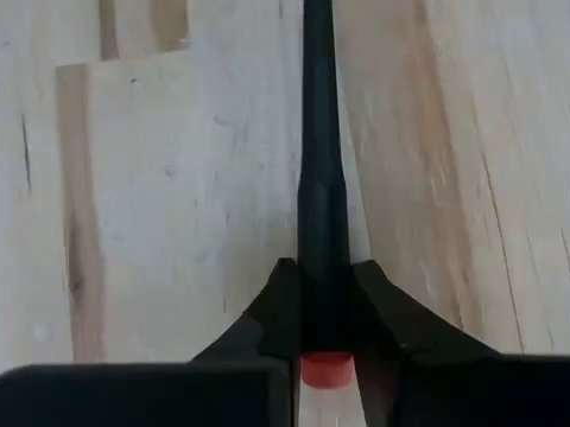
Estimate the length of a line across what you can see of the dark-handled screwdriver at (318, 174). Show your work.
True size ≈ 1.2 cm
Opposite edges: (301, 174), (343, 174)
Apparent size = 343 − 301 = 42 px
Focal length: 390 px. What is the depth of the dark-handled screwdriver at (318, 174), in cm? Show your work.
Depth = focal length × true size ÷ apparent size = 390 × 1.2 ÷ 42 = 11.1 cm
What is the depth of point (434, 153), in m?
0.11
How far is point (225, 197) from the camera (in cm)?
11.4
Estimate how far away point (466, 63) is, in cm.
11.4
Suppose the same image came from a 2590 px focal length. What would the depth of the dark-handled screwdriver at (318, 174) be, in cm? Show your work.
Depth = focal length × true size ÷ apparent size = 2590 × 1.2 ÷ 42 = 74.0 cm
